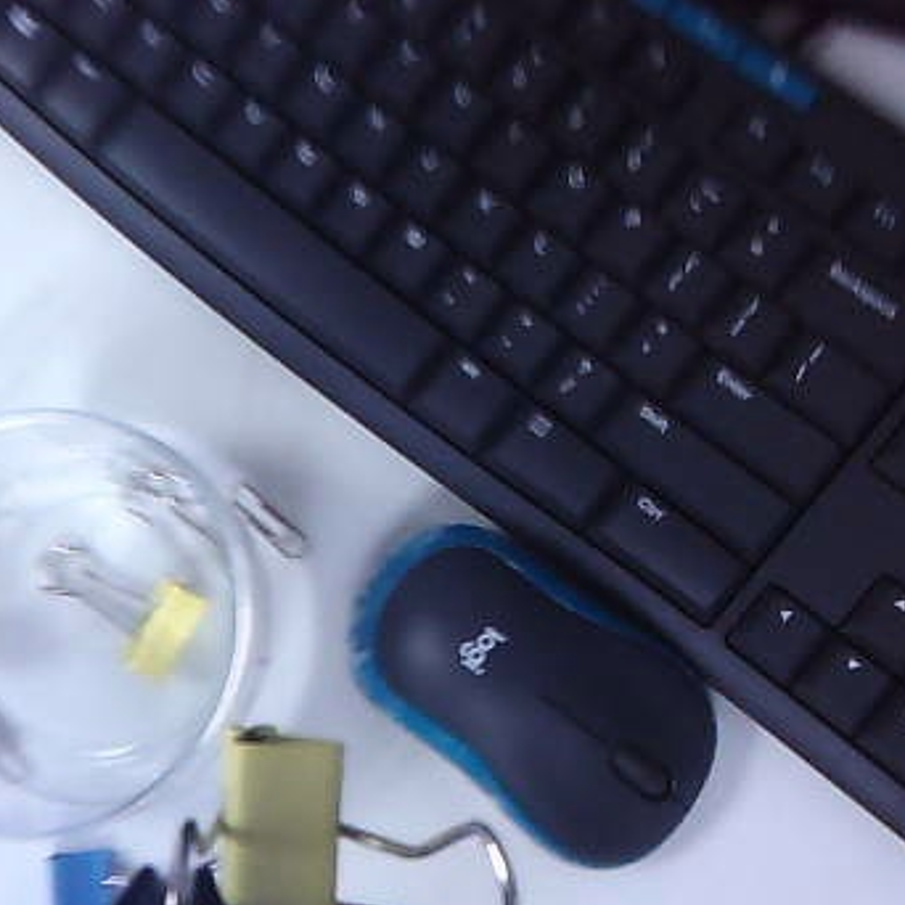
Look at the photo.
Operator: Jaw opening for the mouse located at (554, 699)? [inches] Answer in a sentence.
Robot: The mouse located at (554, 699) has a width of 2.1 inches.
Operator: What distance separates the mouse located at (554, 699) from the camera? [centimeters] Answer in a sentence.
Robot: The distance from the camera to the mouse located at (554, 699) is 29.0 centimeters.
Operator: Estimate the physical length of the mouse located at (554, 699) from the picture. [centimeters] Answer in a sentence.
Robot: From one end to the other, the mouse located at (554, 699) is roughly 9.7 centimeters.
